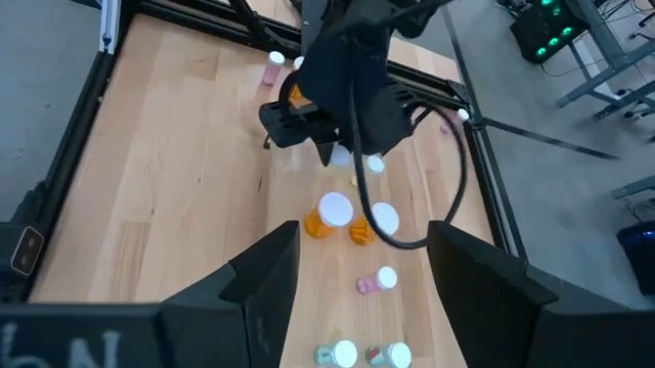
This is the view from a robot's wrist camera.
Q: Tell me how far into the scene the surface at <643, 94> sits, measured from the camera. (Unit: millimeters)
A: Depth: 3159mm.
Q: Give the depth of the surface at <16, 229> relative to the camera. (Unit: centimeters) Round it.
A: Around 32cm.
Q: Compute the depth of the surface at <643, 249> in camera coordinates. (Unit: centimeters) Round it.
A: It's about 228cm away.
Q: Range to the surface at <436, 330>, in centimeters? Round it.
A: 52cm or so.
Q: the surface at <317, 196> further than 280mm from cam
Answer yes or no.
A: Yes
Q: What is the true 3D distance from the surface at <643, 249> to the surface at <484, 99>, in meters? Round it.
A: It's about 1.51m.
